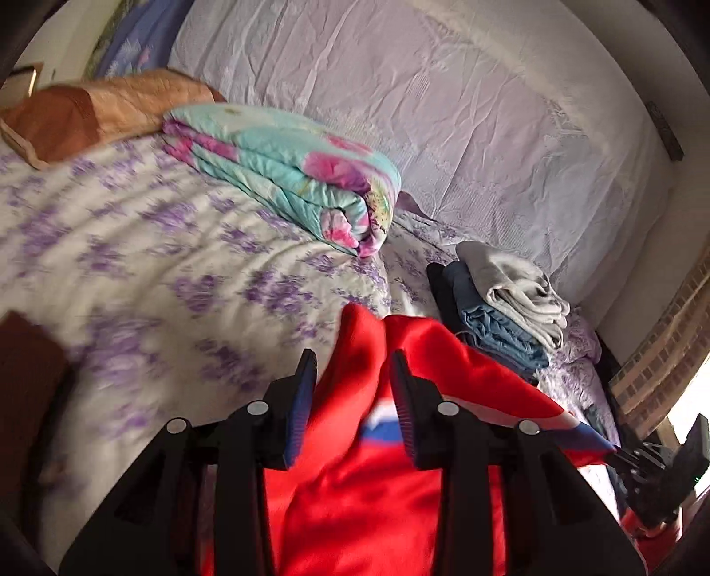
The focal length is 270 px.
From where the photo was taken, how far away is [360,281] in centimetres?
34.4

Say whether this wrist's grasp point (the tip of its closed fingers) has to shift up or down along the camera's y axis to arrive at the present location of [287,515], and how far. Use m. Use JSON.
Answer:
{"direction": "down", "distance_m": 0.081}

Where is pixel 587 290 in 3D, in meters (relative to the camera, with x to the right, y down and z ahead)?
(0.889, -0.004, 0.749)

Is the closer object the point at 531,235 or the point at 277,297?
the point at 277,297

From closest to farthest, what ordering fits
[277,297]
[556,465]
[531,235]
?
[556,465] < [277,297] < [531,235]

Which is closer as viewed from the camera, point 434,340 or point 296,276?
point 434,340

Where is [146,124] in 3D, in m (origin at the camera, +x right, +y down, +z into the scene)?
(-0.366, -0.298, 0.311)

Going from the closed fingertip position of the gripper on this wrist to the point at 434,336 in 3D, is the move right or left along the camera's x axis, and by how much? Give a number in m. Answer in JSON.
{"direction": "right", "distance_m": 0.047}

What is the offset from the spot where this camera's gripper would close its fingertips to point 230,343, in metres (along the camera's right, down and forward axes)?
(-0.091, 0.004, 0.057)

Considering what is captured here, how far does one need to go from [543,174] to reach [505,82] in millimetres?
301

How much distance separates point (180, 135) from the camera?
33.9cm

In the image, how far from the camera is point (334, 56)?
531 mm

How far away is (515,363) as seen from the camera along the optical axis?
1.353ft

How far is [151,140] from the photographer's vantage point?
1.016ft

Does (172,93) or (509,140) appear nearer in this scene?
(172,93)

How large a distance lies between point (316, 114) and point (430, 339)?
2.393 ft

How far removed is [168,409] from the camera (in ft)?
0.406

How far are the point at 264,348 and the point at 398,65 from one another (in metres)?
0.754

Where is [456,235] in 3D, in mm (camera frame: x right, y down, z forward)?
(291, -157, 712)

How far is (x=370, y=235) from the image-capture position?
1.292 ft

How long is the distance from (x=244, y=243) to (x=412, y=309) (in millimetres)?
249

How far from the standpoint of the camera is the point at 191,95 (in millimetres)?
426

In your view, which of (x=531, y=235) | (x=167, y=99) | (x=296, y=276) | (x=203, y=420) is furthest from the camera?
(x=531, y=235)

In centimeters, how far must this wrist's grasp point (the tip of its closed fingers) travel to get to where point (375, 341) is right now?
1.5

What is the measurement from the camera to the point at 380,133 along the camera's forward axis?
656mm

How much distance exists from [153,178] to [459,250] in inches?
21.37

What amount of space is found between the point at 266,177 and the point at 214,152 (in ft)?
0.339
